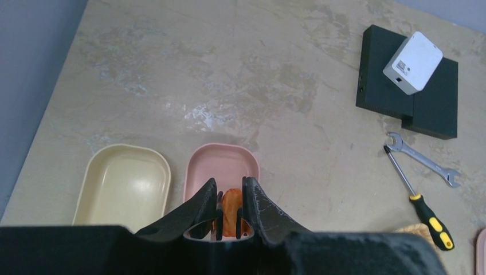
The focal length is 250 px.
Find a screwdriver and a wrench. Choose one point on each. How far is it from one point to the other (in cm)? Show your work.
Screwdriver: pixel (439, 232), depth ~ 40.5 cm
Wrench: pixel (447, 173), depth ~ 45.8 cm
Difference across the image ~ 10.7 cm
Depth difference = 45.8 - 40.5 = 5.3 cm
Distance = sqrt(difference across the image**2 + depth difference**2) = sqrt(10.7**2 + 5.3**2) = 11.9 cm
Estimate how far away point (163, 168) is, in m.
0.35
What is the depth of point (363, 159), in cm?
43.1
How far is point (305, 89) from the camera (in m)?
0.43
